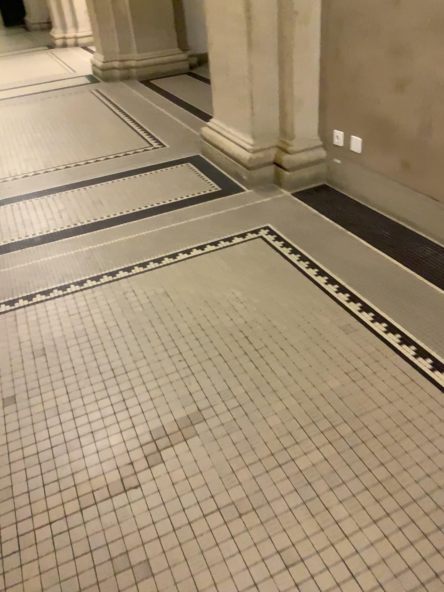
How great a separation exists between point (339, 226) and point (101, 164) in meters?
2.06

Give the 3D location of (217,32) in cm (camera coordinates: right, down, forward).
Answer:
(-2, -158, 303)

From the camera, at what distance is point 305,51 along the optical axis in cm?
277

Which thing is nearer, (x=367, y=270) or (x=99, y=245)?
(x=367, y=270)

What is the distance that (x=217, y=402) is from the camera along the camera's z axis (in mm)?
1681

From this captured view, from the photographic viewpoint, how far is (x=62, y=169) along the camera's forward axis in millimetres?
3818

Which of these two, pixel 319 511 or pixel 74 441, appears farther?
pixel 74 441

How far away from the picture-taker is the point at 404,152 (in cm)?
243

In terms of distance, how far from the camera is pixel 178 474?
4.79 feet

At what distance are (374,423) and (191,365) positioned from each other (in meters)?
0.67

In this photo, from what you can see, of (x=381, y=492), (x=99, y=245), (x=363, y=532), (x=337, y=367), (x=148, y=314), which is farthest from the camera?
(x=99, y=245)

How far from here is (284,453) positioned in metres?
1.49

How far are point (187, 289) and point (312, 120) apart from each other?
4.58 feet

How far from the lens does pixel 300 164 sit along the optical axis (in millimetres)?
3037

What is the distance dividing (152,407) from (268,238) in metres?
1.24

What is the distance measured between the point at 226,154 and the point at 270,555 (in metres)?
2.70

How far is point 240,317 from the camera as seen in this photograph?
2.07 metres

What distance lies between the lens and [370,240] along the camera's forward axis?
2.50 metres

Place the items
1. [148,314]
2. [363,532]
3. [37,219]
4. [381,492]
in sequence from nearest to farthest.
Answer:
1. [363,532]
2. [381,492]
3. [148,314]
4. [37,219]

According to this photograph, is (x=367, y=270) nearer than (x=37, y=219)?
Yes

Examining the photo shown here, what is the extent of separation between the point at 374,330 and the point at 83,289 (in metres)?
1.34

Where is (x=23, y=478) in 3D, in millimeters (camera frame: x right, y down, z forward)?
(-599, 572, 1493)

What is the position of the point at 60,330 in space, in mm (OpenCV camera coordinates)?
(-682, 174, 2090)
